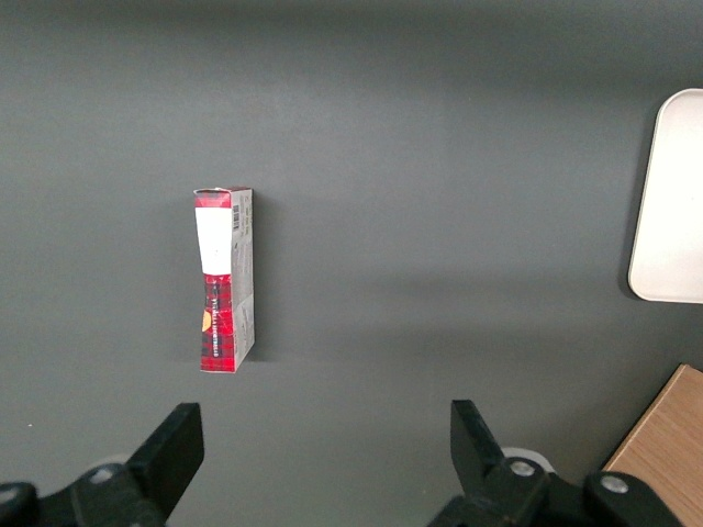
(1) I need to know which is nearer the camera, the surface at (233, 362) or the surface at (311, 377).
[1] the surface at (311, 377)
[2] the surface at (233, 362)
Solution: 2
(2) Distance from the surface at (311, 377) to the surface at (591, 456)?
[1] 242 mm
[2] 422 mm
[3] 139 mm
[4] 735 mm
Solution: 2
(3) distance the surface at (676, 155) and the surface at (605, 343)
[1] 251 mm
[2] 779 mm
[3] 442 mm
[4] 1372 mm
Solution: 1
(4) what is distance of the surface at (605, 343) to the camera
[1] 810 mm
[2] 572 mm
Solution: 2
